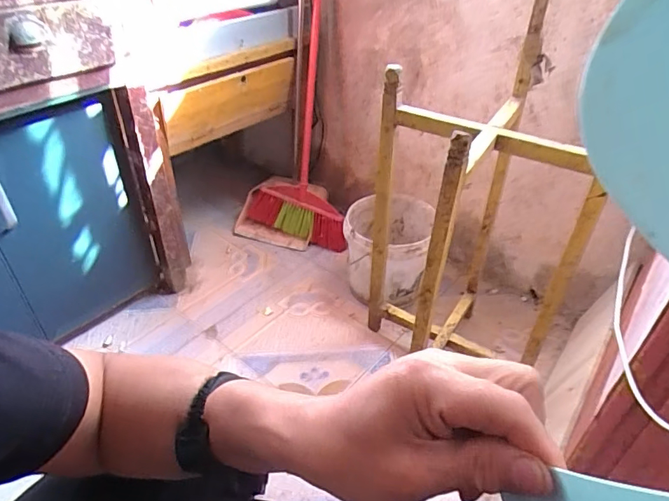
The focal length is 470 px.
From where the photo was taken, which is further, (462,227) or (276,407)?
(462,227)

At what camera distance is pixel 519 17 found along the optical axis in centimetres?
104.6

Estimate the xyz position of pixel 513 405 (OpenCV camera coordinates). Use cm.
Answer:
(8.2, 7.1, 21.5)

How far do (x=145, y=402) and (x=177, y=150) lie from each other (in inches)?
43.58

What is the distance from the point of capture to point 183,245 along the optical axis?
4.489 feet

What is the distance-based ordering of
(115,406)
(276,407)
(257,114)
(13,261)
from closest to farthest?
1. (276,407)
2. (115,406)
3. (13,261)
4. (257,114)

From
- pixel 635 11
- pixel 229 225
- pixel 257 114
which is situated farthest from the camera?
pixel 229 225

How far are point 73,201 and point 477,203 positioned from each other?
3.507ft

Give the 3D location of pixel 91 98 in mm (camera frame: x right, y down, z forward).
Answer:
(-512, -321, 992)

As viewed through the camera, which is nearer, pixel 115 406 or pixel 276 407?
pixel 276 407

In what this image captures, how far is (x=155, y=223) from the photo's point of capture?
126.8 cm

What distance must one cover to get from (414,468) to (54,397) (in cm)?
25.2

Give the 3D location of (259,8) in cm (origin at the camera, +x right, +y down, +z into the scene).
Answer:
(-22.5, -72.1, 140.4)

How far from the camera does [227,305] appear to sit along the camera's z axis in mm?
1378

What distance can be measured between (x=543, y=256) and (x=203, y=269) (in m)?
1.028

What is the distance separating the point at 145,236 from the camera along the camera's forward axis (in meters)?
1.333

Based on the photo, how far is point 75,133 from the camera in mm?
1023

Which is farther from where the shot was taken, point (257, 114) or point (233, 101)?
point (257, 114)

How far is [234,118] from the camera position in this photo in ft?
4.589

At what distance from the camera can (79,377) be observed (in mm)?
354

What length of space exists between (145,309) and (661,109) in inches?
54.14

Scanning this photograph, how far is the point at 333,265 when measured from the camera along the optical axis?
1.523 meters

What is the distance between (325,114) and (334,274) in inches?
23.59
